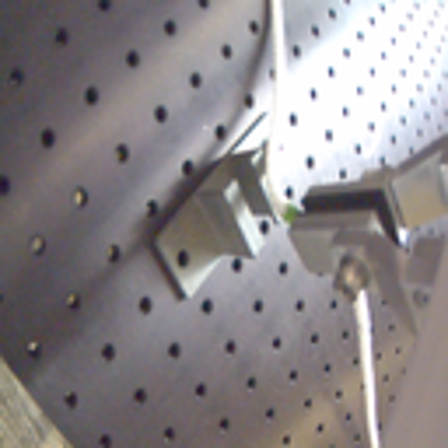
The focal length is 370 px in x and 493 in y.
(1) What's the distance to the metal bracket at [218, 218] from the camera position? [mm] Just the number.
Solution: 178
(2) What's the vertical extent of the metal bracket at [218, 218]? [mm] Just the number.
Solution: 29
